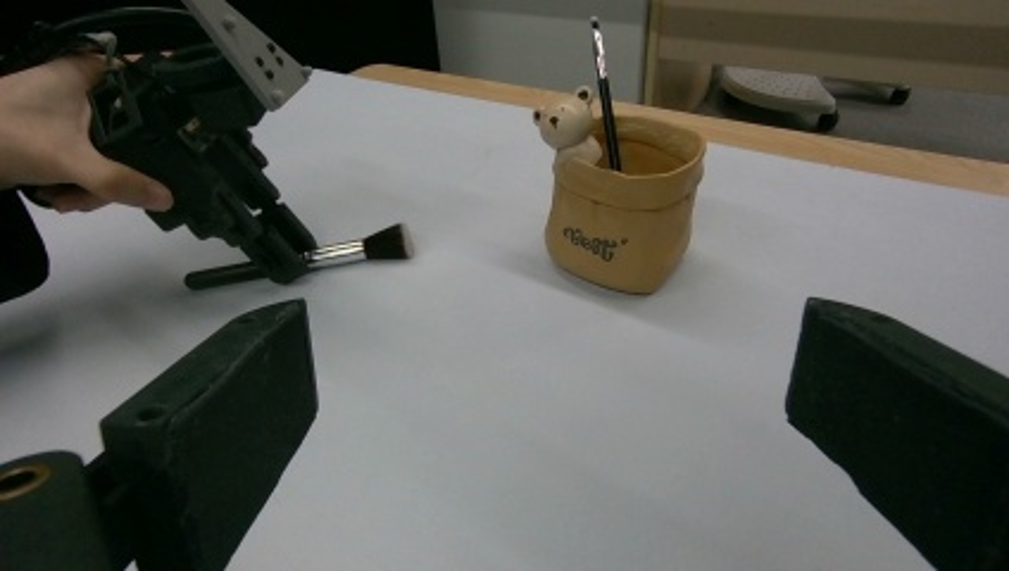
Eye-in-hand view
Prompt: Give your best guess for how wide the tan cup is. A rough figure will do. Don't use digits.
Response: Seven centimetres

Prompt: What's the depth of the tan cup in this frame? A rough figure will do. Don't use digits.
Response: Twenty-six centimetres

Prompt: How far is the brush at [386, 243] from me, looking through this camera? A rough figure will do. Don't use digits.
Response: Thirty-four centimetres

